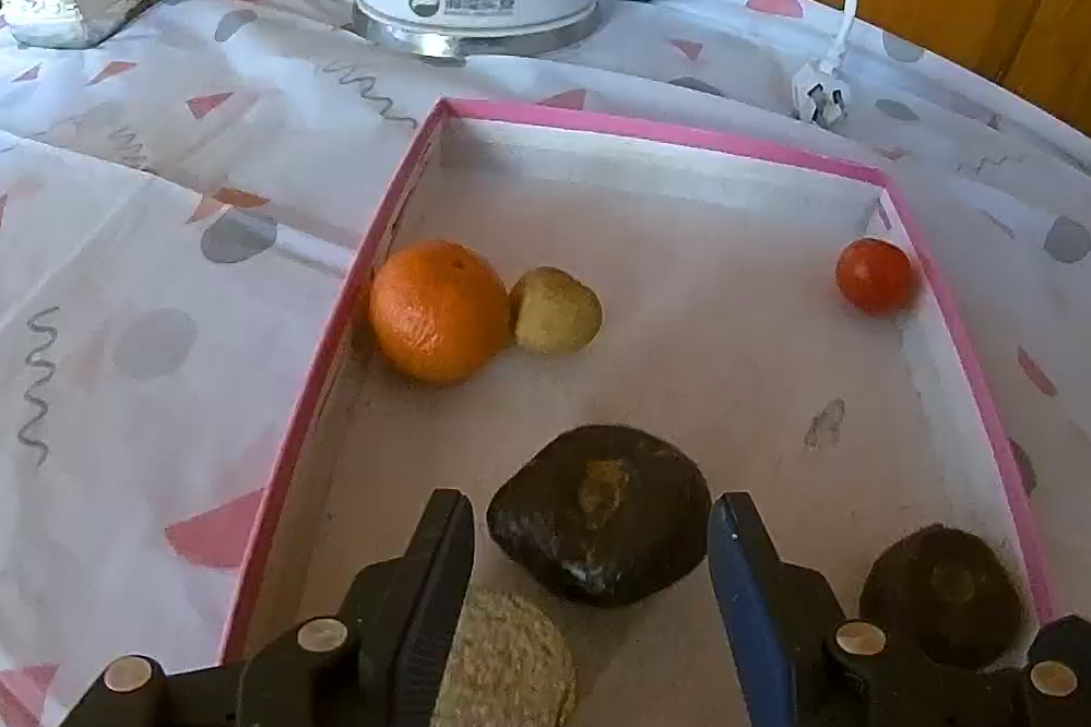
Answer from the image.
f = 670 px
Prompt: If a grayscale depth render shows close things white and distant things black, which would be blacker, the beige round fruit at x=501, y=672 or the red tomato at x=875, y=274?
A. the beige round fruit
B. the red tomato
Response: B

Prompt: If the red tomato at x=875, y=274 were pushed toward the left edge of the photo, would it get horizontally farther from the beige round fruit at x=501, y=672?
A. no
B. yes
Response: A

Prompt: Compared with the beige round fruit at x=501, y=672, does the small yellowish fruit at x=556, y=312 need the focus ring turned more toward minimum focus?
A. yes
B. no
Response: B

